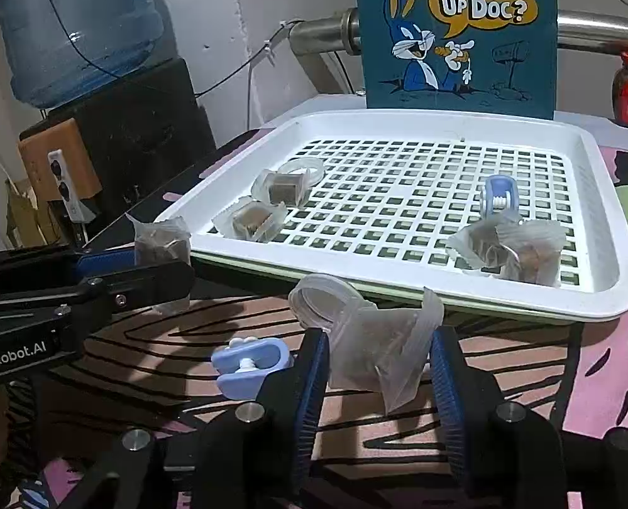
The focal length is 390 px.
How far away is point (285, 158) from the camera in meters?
0.39

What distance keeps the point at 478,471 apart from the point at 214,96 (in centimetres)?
66.1

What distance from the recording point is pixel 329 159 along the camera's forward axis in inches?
14.58

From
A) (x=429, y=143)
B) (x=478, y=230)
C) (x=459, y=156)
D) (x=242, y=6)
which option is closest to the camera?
(x=478, y=230)

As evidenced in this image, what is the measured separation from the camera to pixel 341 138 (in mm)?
410

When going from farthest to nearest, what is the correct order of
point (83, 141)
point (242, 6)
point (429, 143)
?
point (242, 6) > point (83, 141) > point (429, 143)

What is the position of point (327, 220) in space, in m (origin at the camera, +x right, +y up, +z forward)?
(0.009, 0.024, 0.278)

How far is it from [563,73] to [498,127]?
1297mm

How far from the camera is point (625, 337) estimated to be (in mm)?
152

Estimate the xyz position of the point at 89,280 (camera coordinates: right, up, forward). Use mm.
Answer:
(-94, -11, 141)

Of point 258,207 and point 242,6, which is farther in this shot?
point 242,6

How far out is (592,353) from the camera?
15.3 centimetres

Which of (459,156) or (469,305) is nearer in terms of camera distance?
(469,305)

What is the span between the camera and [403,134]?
1.247ft

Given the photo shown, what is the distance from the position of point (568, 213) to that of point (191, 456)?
26.8cm

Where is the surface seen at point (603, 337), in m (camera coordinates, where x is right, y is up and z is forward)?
(0.149, -0.046, 0.157)

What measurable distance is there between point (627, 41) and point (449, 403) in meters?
0.57

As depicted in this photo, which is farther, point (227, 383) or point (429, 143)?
point (429, 143)

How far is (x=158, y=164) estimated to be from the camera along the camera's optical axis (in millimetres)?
532

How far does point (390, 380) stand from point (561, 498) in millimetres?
75

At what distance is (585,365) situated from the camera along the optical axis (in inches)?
5.87

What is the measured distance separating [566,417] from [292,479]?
135mm

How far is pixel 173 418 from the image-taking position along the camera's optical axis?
181 mm
